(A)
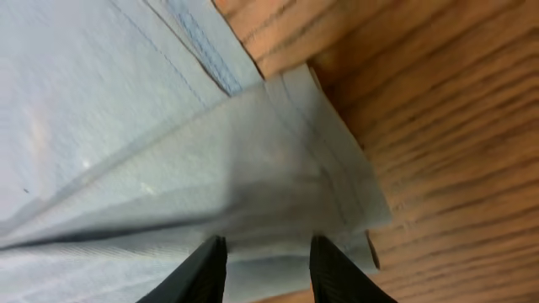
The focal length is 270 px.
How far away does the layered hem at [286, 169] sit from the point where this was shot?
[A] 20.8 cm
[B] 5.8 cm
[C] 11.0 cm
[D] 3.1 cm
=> C
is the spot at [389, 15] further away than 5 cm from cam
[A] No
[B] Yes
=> B
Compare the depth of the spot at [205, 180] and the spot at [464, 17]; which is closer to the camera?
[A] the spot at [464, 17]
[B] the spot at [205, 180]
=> A
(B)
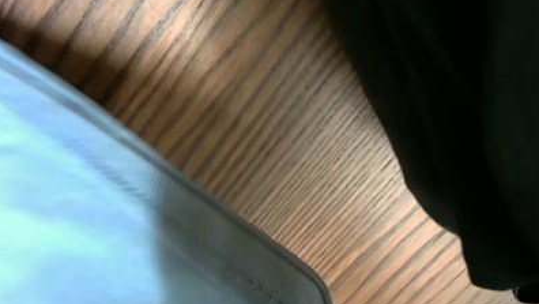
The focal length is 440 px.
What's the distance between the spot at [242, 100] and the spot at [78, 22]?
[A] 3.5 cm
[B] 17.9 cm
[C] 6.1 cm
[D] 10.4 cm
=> C
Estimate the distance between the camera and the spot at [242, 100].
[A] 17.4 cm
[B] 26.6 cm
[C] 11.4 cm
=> A
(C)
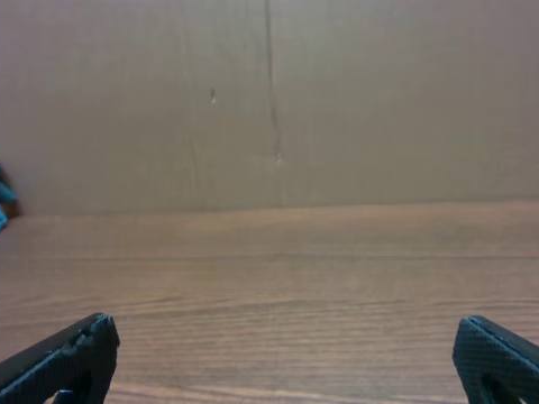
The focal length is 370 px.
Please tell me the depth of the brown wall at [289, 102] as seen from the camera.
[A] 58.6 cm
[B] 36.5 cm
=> A
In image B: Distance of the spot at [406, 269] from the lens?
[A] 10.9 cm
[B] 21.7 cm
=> B
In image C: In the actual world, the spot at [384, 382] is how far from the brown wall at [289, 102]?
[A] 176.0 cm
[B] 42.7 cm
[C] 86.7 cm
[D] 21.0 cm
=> B
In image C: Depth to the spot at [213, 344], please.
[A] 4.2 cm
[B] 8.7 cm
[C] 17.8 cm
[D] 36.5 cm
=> D
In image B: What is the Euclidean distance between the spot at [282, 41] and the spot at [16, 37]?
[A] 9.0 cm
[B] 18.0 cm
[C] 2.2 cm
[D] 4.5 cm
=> A
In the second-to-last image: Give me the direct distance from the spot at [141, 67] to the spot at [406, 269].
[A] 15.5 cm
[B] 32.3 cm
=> A
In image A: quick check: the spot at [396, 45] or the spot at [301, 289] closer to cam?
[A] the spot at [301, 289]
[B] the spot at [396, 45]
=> B
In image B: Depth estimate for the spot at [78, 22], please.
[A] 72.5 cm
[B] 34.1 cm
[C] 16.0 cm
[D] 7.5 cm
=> C
